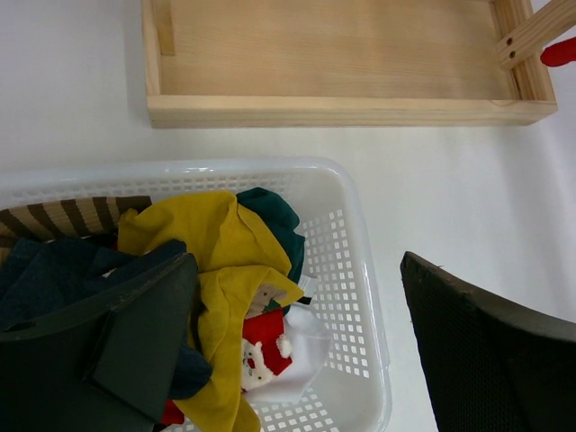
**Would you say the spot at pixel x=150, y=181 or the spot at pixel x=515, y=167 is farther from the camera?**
The spot at pixel x=515, y=167

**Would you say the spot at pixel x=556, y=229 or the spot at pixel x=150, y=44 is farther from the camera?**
The spot at pixel x=556, y=229

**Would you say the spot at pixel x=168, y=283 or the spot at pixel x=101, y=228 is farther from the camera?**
The spot at pixel x=101, y=228

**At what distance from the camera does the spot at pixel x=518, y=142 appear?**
54.8 cm

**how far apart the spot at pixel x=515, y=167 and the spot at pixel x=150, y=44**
53.2 cm

